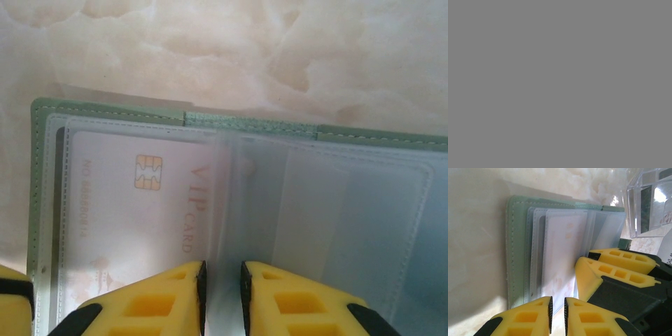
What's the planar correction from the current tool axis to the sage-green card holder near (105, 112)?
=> The move is 43 millimetres left and 48 millimetres up.
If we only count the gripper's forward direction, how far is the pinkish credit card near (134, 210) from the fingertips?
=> 10 millimetres ahead.
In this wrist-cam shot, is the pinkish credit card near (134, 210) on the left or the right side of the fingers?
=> Easy: left.
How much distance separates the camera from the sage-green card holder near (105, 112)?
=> It's about 99 millimetres away.
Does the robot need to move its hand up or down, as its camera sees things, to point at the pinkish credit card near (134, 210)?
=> Go up.
